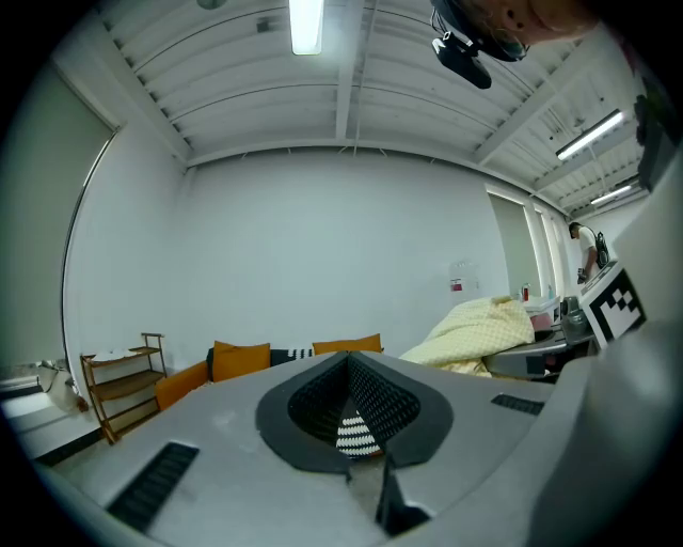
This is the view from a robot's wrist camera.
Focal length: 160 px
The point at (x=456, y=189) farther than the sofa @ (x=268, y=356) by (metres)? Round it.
0.5

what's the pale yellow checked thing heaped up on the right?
It looks like a quilt or blanket.

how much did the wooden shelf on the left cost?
I can't tell its price from a photo.

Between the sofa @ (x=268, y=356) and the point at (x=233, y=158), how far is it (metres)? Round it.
2.0

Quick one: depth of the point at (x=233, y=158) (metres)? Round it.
1.4

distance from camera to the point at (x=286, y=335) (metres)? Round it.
1.2

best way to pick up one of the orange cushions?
Pinch a top corner and lift

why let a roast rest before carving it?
Resting lets the juices settle back into the meat, so less runs out when you cut it.

